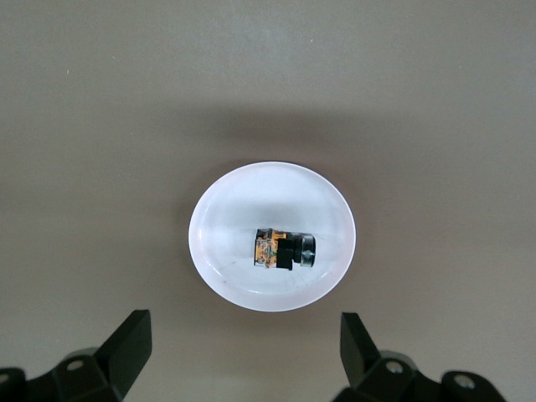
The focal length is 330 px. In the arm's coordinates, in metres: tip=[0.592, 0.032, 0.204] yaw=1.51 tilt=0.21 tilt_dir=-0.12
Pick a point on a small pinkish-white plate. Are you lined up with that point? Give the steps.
Small pinkish-white plate: pixel (226, 218)
Spot straight below the gripper: (260, 196)
Error right in the image ~ -0.040 m
Error up in the image ~ -0.024 m
Image right, in the arm's axes = (cos(yaw), sin(yaw)) = (cos(1.51), sin(1.51)) = (0.061, 0.998)
Image up, in the arm's axes = (-sin(yaw), cos(yaw)) = (-0.998, 0.061)
Move = error right * image right + error up * image up = -0.040 * (0.061, 0.998) + (-0.024) * (-0.998, 0.061) = (0.022, -0.041) m
Target = tip + move = (0.592, 0.032) + (0.022, -0.041) = (0.614, -0.009) m
Length of the move = sqrt(0.022**2 + (-0.041)**2) = 0.047 m
Lined up (within 0.02 m)? 0.047 >= 0.02, so no
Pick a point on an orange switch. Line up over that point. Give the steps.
Orange switch: pixel (283, 250)
Spot straight below the gripper: (260, 196)
Error right in the image ~ 0.024 m
Error up in the image ~ -0.053 m
Image right, in the arm's axes = (cos(yaw), sin(yaw)) = (cos(1.51), sin(1.51)) = (0.061, 0.998)
Image up, in the arm's axes = (-sin(yaw), cos(yaw)) = (-0.998, 0.061)
Move = error right * image right + error up * image up = 0.024 * (0.061, 0.998) + (-0.053) * (-0.998, 0.061) = (0.054, 0.021) m
Target = tip + move = (0.592, 0.032) + (0.054, 0.021) = (0.646, 0.053) m
Length of the move = sqrt(0.054**2 + 0.021**2) = 0.058 m
Lined up already (within 0.02 m)? 0.058 >= 0.02, so no
